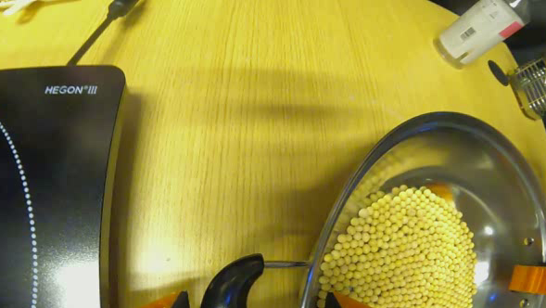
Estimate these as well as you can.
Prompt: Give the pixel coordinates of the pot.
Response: 435,244

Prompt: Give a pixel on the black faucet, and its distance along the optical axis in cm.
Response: This image doesn't seem to have a black faucet in it.

